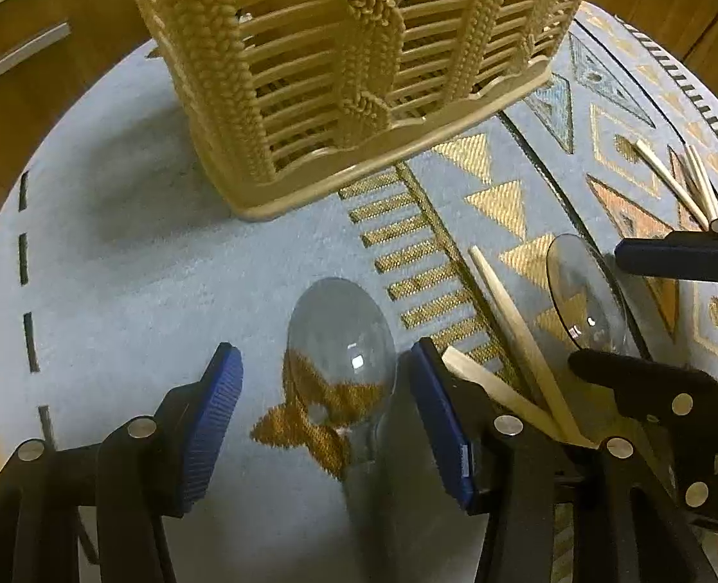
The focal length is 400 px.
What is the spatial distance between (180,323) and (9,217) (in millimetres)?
118

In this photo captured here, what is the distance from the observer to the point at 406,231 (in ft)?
0.471

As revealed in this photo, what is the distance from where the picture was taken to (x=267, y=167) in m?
0.119

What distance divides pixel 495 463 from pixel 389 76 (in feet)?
0.351

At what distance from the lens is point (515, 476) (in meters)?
0.066

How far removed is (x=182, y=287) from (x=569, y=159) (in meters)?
0.175

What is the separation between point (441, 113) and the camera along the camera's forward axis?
0.466 ft

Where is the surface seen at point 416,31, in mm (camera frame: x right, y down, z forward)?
(18, -72, 93)

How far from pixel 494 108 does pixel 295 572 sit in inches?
7.94

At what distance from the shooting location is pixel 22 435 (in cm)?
10.8

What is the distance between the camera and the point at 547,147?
160 mm

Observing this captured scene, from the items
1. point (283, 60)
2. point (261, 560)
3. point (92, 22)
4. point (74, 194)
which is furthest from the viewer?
point (92, 22)

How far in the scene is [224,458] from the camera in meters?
0.116

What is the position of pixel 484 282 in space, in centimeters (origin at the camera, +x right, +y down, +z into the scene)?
(4.3, -0.2, 13.2)

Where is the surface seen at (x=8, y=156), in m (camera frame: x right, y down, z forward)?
(-0.289, -0.104, 0.215)

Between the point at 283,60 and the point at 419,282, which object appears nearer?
the point at 283,60

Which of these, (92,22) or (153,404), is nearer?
(153,404)

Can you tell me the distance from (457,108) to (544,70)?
7.3 cm

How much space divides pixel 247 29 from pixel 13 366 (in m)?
0.157

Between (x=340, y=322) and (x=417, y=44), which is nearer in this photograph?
(x=417, y=44)

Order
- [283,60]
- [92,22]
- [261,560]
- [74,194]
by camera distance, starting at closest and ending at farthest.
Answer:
[283,60] → [261,560] → [74,194] → [92,22]

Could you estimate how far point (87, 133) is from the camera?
0.498ft

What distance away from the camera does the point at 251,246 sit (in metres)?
0.138
